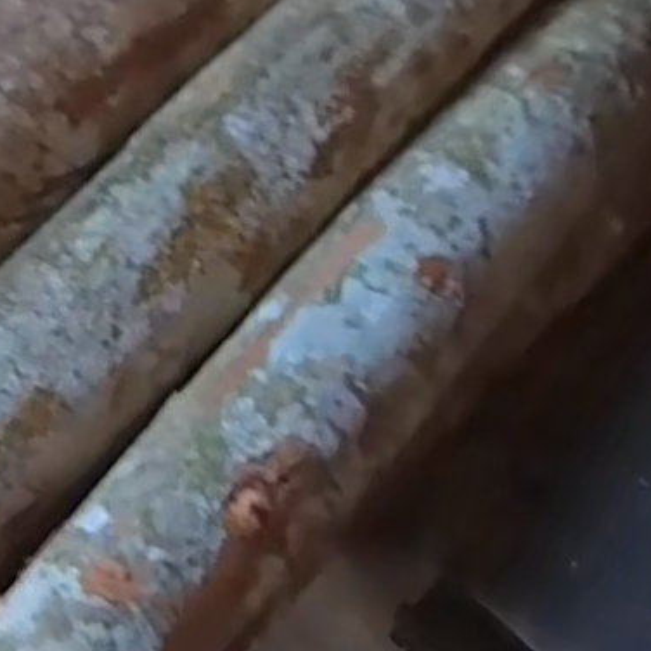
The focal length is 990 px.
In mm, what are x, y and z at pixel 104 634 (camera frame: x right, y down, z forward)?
(-117, 164, 502)

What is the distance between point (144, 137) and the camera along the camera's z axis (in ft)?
2.182

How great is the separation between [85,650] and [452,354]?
32.5 cm

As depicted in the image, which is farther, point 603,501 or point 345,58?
point 603,501

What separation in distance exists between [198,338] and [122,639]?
0.222 m

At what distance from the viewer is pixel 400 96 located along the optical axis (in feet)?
2.406

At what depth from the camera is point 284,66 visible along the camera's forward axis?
689mm

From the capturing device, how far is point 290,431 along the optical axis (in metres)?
0.585

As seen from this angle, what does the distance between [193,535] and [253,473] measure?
5.2 cm

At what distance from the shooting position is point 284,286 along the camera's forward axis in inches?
26.43

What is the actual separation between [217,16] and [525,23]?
25.7cm

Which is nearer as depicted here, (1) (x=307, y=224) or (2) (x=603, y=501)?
(1) (x=307, y=224)

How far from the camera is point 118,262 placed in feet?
2.056

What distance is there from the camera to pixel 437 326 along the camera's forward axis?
0.666 metres

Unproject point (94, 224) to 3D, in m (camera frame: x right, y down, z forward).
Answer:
(-0.149, -0.065, 0.629)

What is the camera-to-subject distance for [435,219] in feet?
2.274

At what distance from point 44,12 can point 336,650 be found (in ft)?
2.371

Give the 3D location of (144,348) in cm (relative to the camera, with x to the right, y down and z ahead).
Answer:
(-11.8, 1.5, 63.0)

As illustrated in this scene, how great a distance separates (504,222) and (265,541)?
0.961ft

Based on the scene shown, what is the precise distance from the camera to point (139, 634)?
1.674ft

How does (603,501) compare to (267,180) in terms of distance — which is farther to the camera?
(603,501)
